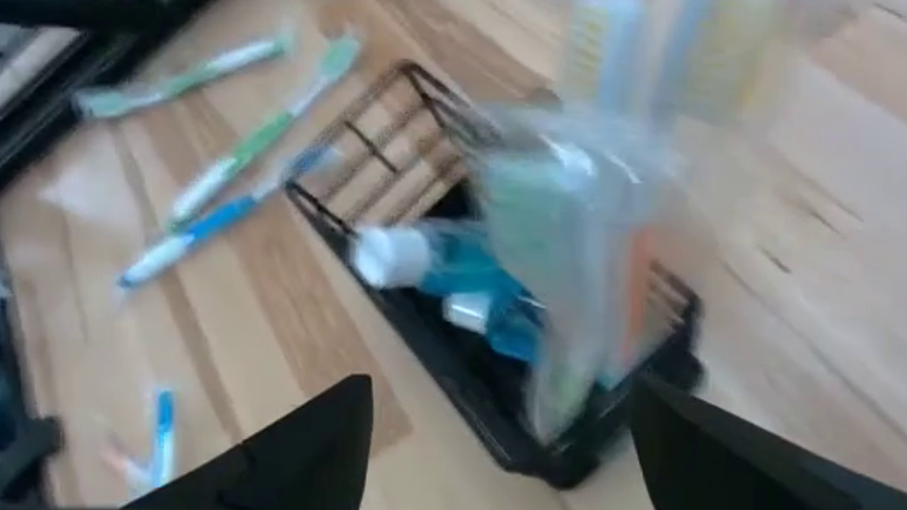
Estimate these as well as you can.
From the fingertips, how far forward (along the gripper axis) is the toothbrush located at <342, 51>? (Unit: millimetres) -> 325 millimetres
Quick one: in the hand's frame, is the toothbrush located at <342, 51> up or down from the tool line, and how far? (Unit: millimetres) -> up 83 millimetres
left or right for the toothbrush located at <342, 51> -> left
